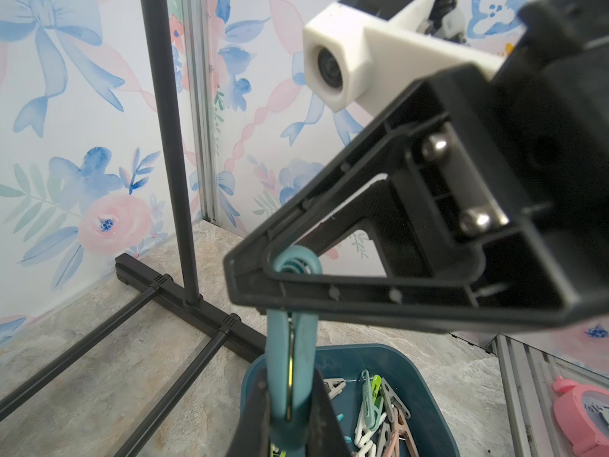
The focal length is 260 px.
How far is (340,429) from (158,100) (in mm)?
310

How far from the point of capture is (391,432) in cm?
34.4

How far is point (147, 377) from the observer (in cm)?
35.8

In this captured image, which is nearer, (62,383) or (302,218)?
(302,218)

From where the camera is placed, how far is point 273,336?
0.08m

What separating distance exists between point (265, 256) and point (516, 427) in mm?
527

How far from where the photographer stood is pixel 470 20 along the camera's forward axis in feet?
1.15

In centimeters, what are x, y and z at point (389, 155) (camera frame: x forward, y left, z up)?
(8.3, -2.7, 2.1)

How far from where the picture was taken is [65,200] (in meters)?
0.40

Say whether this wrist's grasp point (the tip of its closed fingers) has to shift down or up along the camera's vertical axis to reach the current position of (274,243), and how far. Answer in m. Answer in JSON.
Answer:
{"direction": "up", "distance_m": 0.047}

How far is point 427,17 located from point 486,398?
515mm

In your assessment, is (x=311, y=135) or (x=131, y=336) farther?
(x=311, y=135)

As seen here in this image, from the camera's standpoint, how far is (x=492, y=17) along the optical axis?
13.53 inches

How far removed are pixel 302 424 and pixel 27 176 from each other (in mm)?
504

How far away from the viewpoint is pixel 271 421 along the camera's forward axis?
0.255 feet

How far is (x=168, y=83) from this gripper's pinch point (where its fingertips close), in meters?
0.28

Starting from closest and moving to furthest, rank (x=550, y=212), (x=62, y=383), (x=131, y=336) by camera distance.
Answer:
(x=550, y=212)
(x=62, y=383)
(x=131, y=336)

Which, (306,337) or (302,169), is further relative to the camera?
(302,169)

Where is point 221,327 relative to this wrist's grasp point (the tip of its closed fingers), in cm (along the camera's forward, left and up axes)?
(30.5, 12.8, -9.6)

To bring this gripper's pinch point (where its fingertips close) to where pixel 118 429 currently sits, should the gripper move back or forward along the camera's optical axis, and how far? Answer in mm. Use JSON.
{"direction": "forward", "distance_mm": 211}

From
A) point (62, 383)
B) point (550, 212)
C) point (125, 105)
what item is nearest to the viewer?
point (550, 212)

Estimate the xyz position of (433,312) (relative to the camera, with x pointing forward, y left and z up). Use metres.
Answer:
(0.065, -0.031, -0.019)

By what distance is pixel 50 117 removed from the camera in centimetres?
35.3

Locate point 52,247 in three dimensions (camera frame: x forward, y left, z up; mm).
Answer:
(403, 427, -30)

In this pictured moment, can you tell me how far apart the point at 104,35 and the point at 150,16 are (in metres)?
0.26

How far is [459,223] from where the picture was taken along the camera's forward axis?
0.07 metres

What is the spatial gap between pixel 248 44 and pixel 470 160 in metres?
0.55
